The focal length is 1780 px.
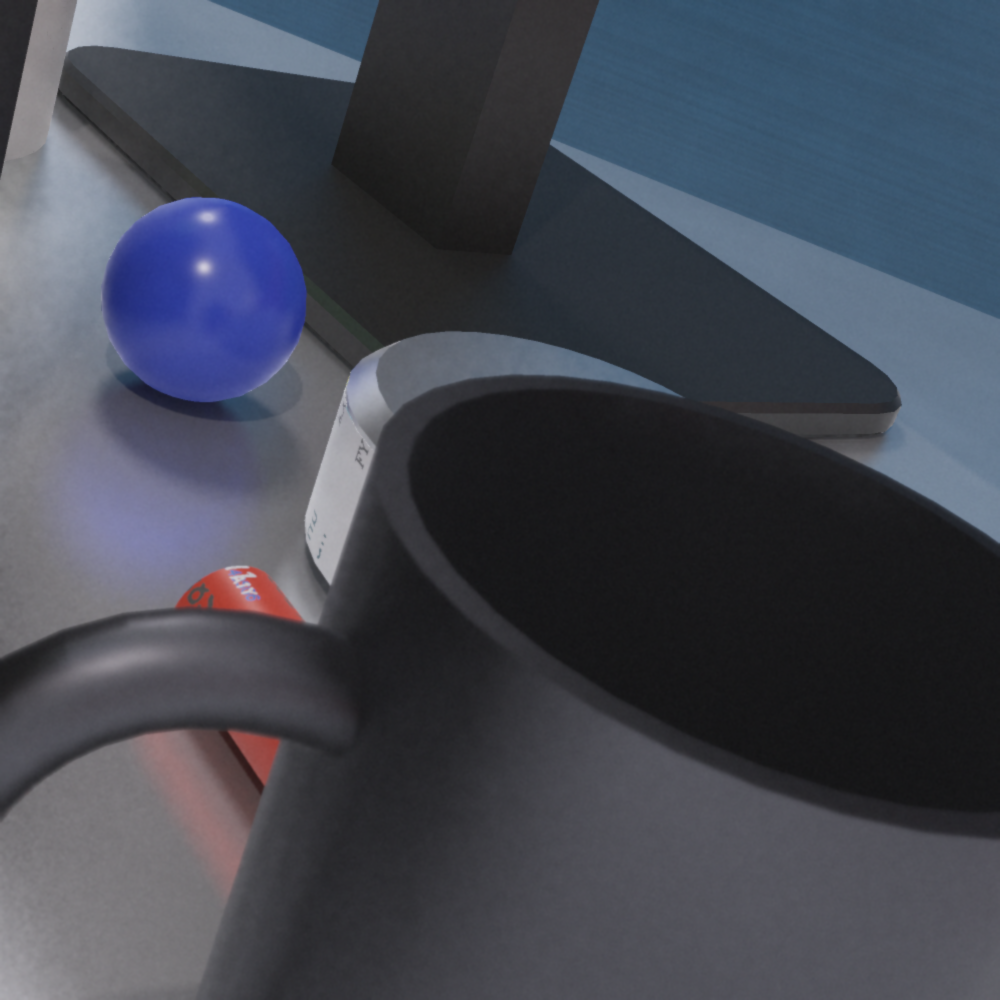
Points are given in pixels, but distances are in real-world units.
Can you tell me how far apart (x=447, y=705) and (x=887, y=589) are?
70mm

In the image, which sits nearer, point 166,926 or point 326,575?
point 166,926

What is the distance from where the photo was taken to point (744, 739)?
7.93 inches

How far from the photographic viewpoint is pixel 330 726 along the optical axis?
0.472 feet

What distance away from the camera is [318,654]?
0.143 meters

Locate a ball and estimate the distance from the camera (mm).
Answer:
(203, 299), 330 mm

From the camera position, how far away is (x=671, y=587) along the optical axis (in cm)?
19.7

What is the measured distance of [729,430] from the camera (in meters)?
0.189

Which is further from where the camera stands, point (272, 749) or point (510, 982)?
point (272, 749)

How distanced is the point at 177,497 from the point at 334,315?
9.2 centimetres

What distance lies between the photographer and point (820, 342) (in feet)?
1.618

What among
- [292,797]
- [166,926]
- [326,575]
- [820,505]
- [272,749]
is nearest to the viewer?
[292,797]

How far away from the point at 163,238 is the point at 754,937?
23.3 cm

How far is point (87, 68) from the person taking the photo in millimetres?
498

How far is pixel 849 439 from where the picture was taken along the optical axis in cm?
46.1

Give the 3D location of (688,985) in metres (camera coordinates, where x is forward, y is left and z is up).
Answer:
(0.133, -0.014, -0.036)

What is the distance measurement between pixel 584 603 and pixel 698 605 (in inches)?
0.50

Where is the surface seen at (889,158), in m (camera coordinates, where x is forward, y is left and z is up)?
(0.760, -0.167, 0.146)
